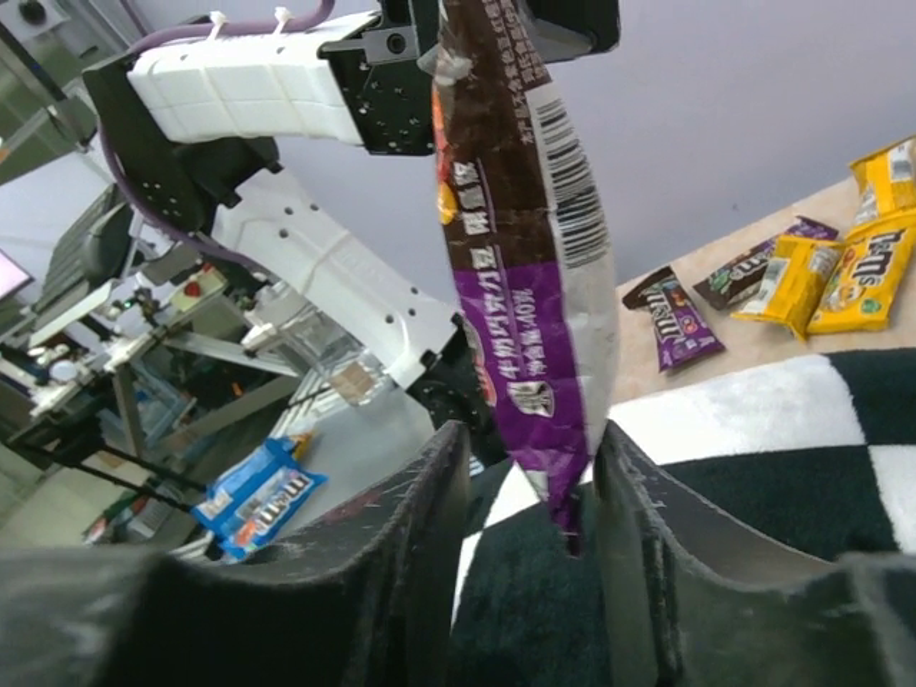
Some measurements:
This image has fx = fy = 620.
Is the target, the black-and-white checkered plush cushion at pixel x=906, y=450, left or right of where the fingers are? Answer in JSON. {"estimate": "right"}
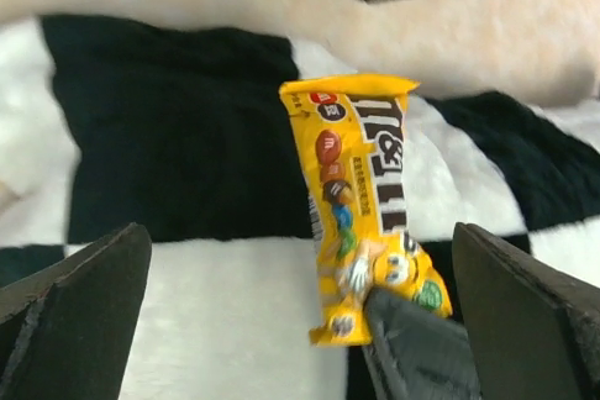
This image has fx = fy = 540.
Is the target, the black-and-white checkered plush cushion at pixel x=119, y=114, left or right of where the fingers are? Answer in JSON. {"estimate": "left"}
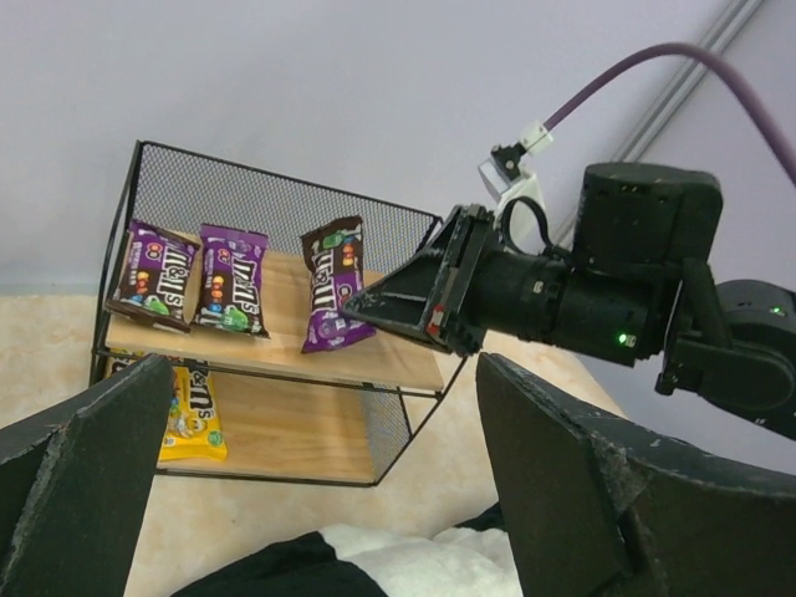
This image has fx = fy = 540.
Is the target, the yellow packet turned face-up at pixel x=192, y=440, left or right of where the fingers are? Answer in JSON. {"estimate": "left"}
